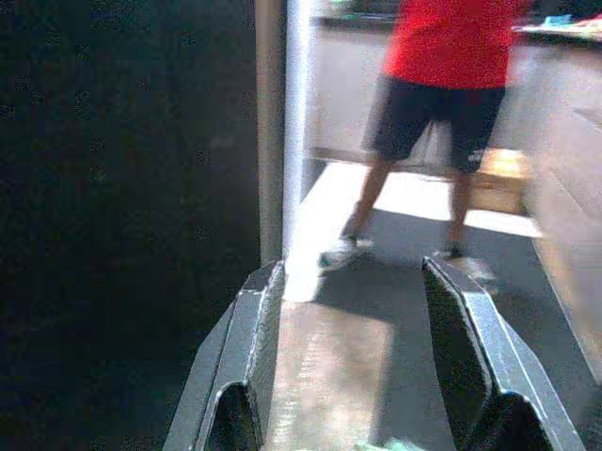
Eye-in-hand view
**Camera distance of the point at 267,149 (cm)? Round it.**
99

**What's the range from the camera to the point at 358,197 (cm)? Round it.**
139

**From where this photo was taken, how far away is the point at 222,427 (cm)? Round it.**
7

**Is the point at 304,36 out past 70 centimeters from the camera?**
yes

